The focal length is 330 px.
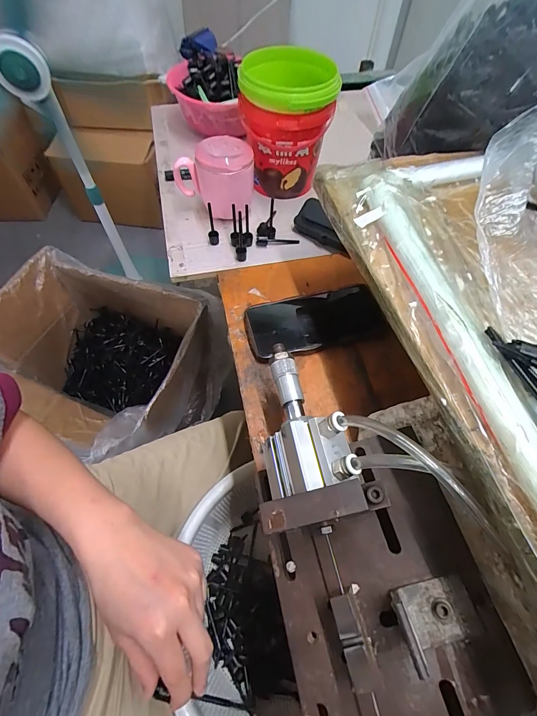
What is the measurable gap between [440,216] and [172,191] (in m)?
0.425

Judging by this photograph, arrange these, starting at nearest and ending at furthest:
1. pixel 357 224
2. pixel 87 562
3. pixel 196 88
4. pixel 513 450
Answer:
pixel 513 450 → pixel 87 562 → pixel 357 224 → pixel 196 88

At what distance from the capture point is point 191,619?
9.40 inches

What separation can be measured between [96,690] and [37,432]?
27.5 centimetres

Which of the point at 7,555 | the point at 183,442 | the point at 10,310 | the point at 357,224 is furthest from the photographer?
the point at 10,310

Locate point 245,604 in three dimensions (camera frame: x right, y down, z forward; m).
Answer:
(-0.033, 0.359, 0.479)

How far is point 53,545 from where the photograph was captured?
35.4 cm

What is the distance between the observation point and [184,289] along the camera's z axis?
80.5cm

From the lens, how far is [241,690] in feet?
1.468

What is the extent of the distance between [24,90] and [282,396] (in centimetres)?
92.0

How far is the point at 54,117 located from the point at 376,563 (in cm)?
105.4

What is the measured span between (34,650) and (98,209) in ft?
3.709

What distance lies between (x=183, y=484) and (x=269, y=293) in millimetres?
293

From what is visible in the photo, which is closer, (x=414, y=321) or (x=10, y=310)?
(x=414, y=321)

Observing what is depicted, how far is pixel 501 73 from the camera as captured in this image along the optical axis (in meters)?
0.310

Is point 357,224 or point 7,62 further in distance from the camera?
point 7,62

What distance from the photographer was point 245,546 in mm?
524

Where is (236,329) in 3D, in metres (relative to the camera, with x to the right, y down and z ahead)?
(-0.039, -0.035, 0.406)

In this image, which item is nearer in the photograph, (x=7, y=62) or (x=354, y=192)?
(x=354, y=192)

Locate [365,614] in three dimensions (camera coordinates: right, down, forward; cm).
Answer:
(7.0, 18.6, 23.8)

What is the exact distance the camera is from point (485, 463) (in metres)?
0.188

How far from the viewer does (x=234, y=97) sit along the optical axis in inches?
21.99

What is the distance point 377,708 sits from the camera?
217 millimetres
